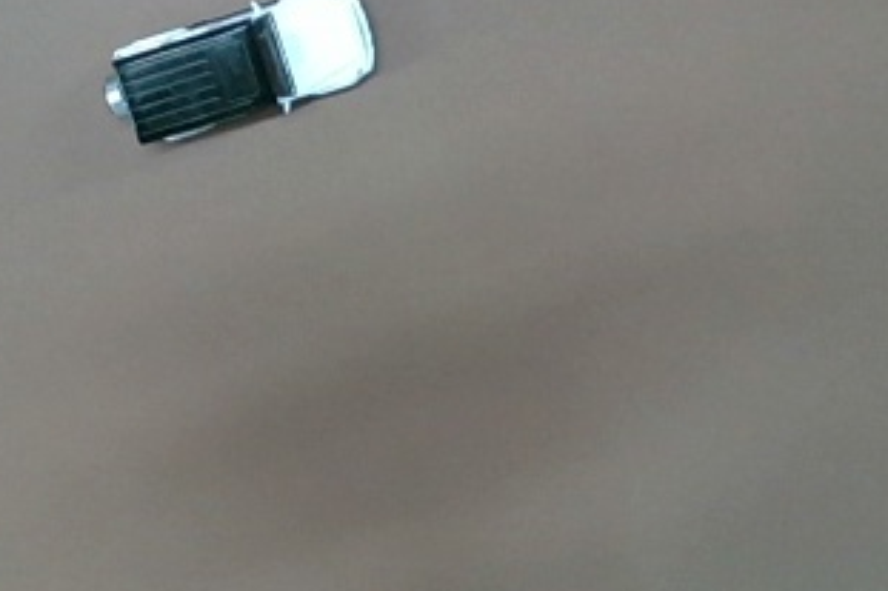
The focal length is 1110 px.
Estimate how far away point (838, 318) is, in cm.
60.8
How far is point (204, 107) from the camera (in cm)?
54.3
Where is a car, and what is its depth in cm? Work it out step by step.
Pixel: (289, 49)
Edge pixels: (107, 105), (370, 27)
Apparent size = sqrt((370 - 107)**2 + (105 - 27)**2) = 274 px
Actual size ~ 13.6 cm
Depth = focal length * actual size / apparent size = 1110 * 13.6 / 274 = 55.1 cm
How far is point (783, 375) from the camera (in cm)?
61.4
